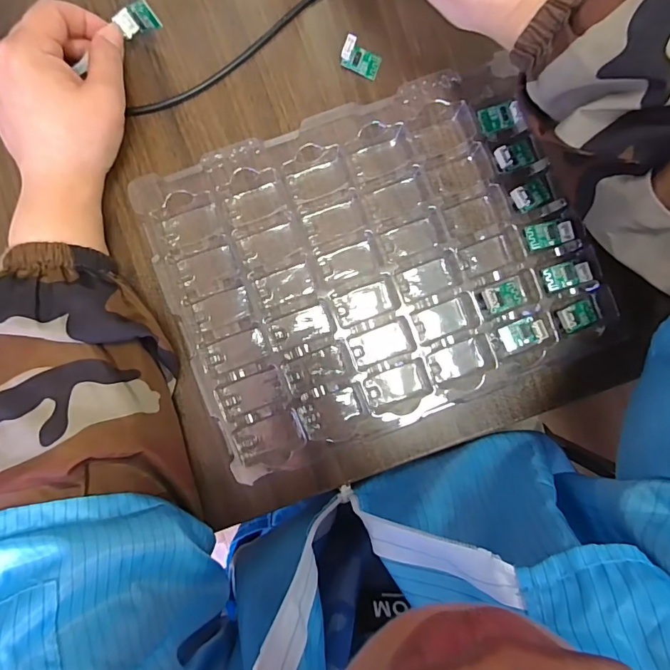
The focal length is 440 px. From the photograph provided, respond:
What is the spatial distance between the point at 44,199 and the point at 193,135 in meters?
0.10

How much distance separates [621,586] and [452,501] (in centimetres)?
10.8

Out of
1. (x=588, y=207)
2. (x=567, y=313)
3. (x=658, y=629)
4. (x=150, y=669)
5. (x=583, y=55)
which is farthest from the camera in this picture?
(x=567, y=313)

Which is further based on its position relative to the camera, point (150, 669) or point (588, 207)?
point (588, 207)

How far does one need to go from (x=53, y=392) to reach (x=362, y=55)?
0.953 ft

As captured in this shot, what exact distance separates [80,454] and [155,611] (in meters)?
0.09

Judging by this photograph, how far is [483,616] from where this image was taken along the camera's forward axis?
10.3cm

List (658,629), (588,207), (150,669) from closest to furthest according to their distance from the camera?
(658,629) → (150,669) → (588,207)

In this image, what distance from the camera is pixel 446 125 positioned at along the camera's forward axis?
0.32m

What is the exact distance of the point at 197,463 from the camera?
297mm

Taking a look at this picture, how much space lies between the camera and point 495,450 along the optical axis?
298 mm

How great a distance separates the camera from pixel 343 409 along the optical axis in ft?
0.98

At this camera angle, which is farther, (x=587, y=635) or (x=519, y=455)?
(x=519, y=455)

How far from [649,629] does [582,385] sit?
0.640 feet

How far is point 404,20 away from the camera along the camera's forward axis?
1.033 ft

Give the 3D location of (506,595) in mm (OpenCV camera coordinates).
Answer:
(66, 100, 170)

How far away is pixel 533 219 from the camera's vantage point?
0.31 metres

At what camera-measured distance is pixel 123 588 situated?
0.728 ft

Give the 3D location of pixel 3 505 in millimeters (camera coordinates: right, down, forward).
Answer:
(-167, 86, 223)

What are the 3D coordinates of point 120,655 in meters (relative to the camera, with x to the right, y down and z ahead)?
(-0.097, 0.144, 0.200)

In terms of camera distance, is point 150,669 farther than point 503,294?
No

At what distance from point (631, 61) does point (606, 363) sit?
18.8 cm

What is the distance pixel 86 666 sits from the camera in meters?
0.19
